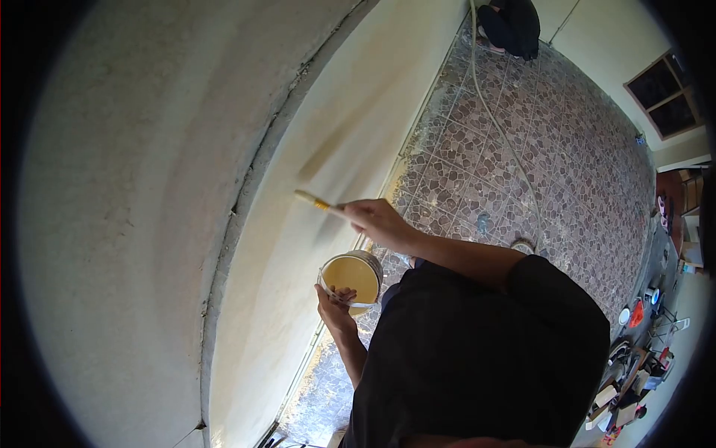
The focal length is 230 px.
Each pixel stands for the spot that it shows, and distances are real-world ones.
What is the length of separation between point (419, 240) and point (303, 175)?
24.8 cm

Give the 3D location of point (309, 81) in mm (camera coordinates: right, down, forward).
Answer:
(-93, -230, 309)

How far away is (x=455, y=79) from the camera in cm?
133.1

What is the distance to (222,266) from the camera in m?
0.328

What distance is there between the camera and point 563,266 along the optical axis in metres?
1.201

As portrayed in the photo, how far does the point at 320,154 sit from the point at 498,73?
1.687 m

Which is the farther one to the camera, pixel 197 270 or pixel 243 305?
pixel 243 305

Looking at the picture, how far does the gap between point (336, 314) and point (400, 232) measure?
216 mm

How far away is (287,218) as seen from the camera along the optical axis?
45.2cm

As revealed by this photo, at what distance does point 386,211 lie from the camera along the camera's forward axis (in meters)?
0.374

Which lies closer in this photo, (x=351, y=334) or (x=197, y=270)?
(x=197, y=270)

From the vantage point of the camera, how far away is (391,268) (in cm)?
143.4

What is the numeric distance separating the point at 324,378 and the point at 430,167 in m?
1.773

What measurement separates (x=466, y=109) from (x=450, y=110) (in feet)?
0.380

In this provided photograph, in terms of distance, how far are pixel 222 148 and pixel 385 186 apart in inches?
47.10

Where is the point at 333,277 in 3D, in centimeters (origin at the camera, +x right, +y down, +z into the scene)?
(-13.7, 21.0, 89.9)

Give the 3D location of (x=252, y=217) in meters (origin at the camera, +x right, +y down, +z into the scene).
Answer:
(-0.181, -0.011, 0.330)

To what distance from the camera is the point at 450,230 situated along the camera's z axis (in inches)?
54.00

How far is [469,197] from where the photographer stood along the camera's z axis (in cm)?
133.5

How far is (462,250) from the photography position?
357mm
